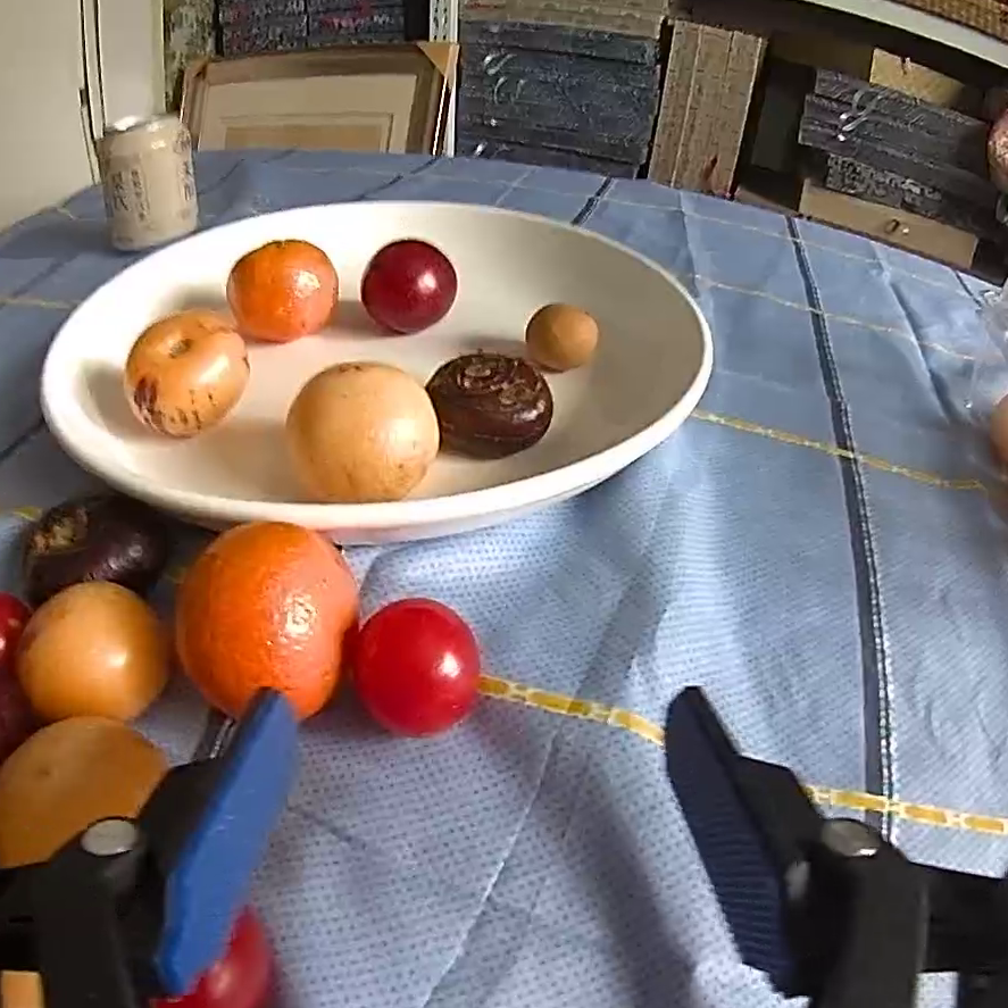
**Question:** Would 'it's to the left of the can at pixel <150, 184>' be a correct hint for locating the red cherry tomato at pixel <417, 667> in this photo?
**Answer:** no

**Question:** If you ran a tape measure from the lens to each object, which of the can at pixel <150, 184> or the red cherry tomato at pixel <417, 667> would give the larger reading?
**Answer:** the can

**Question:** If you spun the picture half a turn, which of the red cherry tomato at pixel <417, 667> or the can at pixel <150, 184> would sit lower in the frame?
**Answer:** the can

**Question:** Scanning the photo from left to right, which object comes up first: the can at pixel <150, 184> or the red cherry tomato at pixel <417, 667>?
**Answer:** the can

